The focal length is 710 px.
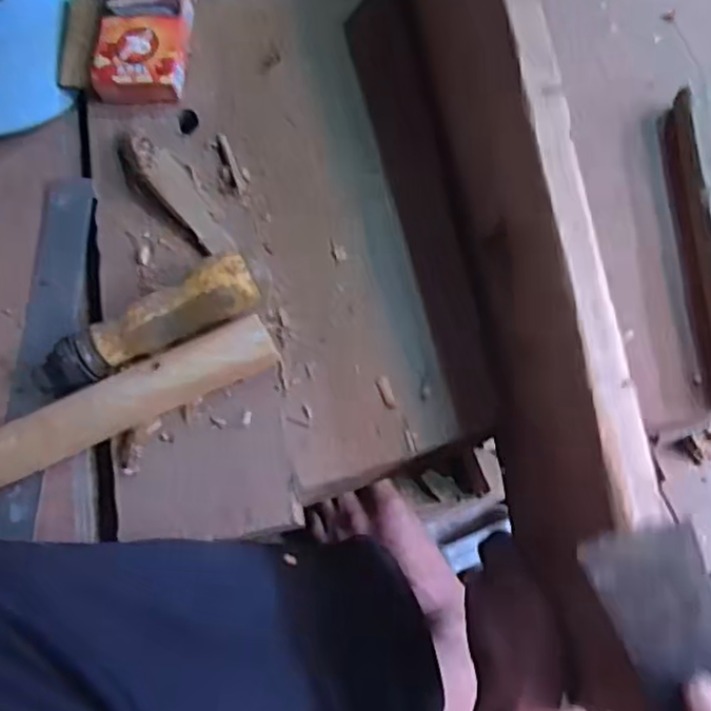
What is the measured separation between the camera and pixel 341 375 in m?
0.39

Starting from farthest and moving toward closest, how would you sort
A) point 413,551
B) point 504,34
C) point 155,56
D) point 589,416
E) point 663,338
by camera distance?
1. point 413,551
2. point 155,56
3. point 663,338
4. point 504,34
5. point 589,416

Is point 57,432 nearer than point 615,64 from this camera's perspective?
Yes

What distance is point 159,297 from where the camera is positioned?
0.38 metres

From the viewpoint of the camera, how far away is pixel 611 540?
30.6cm

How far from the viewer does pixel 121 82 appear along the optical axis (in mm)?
431

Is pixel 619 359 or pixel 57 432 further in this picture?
pixel 57 432

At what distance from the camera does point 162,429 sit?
15.22 inches

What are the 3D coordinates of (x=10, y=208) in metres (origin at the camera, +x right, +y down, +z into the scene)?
(-0.211, -0.090, 0.429)

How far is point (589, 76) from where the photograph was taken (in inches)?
17.48

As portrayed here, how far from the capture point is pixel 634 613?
0.952 feet

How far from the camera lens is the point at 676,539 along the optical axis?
0.29 m

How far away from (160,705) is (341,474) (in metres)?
0.14

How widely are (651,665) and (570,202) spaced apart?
7.79 inches

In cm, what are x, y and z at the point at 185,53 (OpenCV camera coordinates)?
(-10.8, -19.2, 44.7)

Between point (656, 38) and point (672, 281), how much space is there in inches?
6.50

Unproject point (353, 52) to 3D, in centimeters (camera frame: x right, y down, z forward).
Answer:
(-0.2, -19.5, 45.4)

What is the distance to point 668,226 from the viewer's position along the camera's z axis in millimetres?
410

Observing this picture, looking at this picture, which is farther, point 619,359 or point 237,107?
point 237,107

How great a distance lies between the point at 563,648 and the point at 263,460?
17.6 centimetres

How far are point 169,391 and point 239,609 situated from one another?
0.389ft

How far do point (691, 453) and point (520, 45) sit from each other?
0.35m

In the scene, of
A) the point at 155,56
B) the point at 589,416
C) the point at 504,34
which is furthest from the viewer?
the point at 155,56
